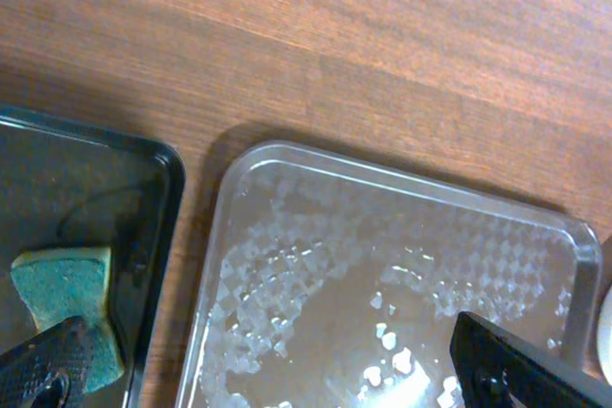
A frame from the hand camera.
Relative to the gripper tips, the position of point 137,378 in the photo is lower.
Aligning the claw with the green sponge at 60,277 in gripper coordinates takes 13.4 centimeters left and 7.0 centimeters down.
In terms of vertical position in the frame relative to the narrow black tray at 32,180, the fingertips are further down.
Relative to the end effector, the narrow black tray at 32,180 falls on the left.
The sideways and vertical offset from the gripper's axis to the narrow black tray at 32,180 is 16.5 centimeters left and 2.3 centimeters down.
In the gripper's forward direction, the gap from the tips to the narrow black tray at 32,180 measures 15.9 centimeters.
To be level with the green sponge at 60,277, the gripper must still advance 11.6 centimeters.
